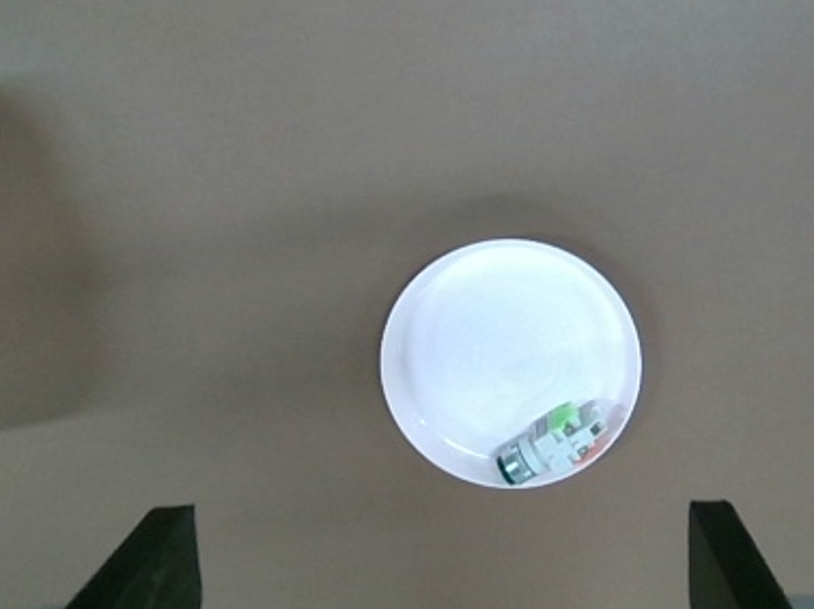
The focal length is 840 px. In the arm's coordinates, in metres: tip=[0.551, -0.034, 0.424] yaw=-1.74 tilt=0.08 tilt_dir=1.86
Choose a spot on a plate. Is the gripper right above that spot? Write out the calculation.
Plate: at (509, 330)
Spot straight below the gripper: (520, 208)
Error right in the picture: about -0.008 m
Error up in the picture: about -0.088 m
Picture right, in the arm's axes = (cos(yaw), sin(yaw)) = (cos(-1.74), sin(-1.74)) = (-0.168, -0.986)
Picture up, in the arm's axes = (-sin(yaw), cos(yaw)) = (0.986, -0.168)
Move = error right * picture right + error up * picture up = -0.008 * (-0.168, -0.986) + (-0.088) * (0.986, -0.168) = (-0.085, 0.023) m
Target = tip + move = (0.551, -0.034) + (-0.085, 0.023) = (0.466, -0.011) m
Length of the move = sqrt((-0.085)^2 + 0.023^2) = 0.088 m
Lined up (within 0.02 m)? 0.088 >= 0.02, so no
